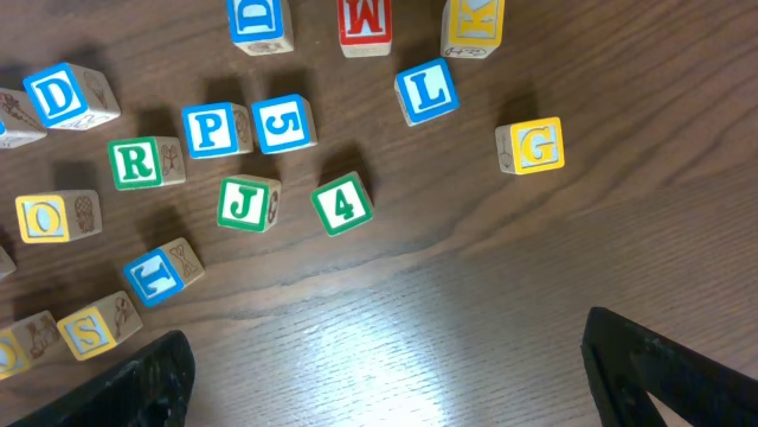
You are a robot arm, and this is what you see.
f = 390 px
- What's the green-faced cube @ (340, 201)'s width, in cm? Return JSON.
- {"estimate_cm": 3.1}
